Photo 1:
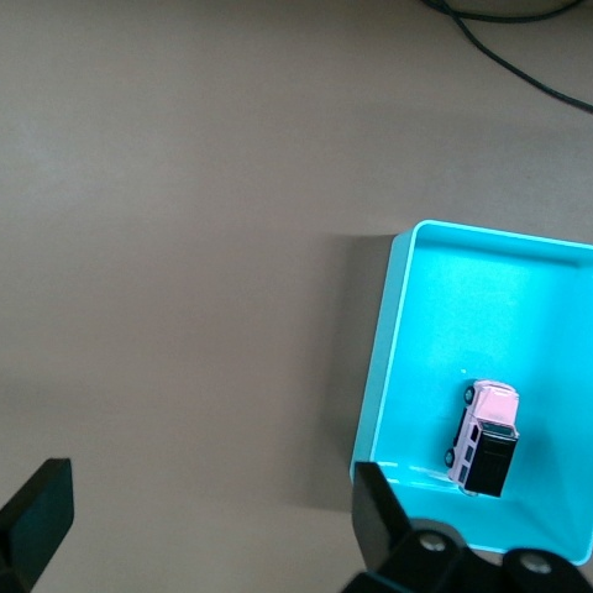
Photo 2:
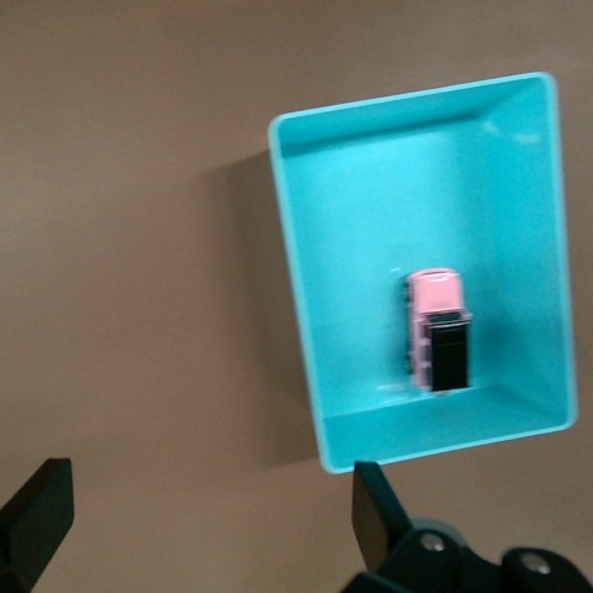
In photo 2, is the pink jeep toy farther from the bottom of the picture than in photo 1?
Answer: yes
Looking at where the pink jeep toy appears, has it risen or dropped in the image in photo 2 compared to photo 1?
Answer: risen
